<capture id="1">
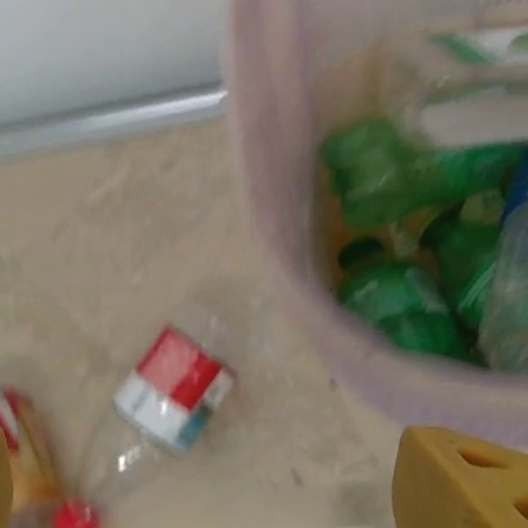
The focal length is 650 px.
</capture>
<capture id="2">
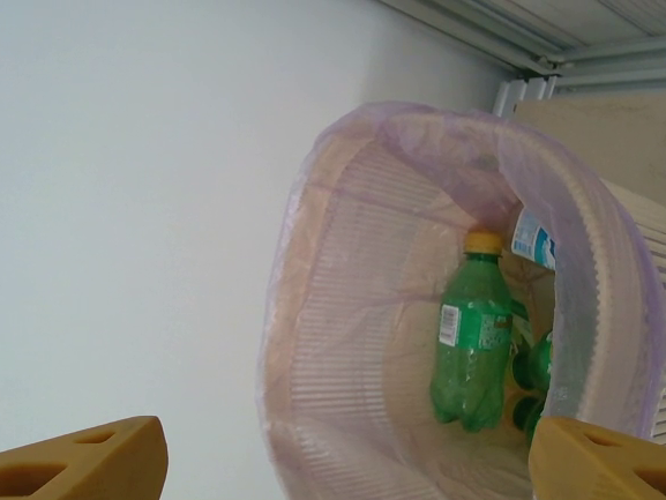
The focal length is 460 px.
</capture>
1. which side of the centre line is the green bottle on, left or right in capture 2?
Right
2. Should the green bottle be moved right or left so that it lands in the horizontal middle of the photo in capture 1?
Left
